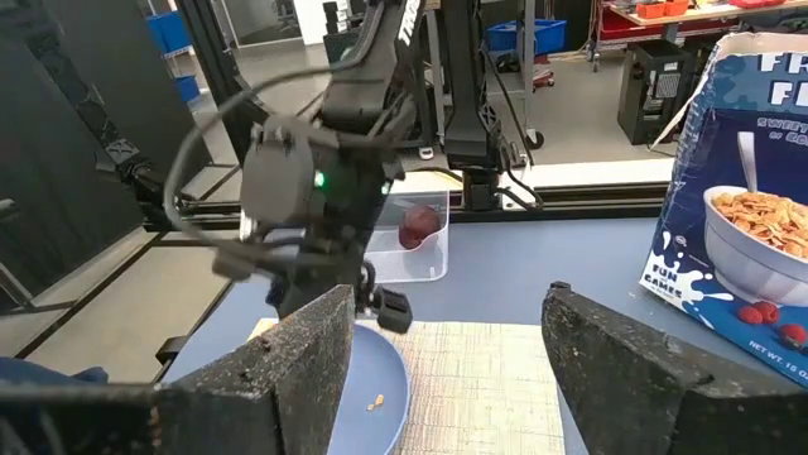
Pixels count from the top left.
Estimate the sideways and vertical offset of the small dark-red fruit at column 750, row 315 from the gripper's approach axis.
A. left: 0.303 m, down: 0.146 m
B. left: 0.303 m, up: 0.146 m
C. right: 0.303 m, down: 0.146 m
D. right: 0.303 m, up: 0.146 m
C

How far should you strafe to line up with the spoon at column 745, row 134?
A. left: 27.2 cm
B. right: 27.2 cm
B

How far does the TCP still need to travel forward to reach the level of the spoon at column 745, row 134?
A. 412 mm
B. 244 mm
B

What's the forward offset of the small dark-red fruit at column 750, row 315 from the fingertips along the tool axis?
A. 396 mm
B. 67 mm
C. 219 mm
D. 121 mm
C

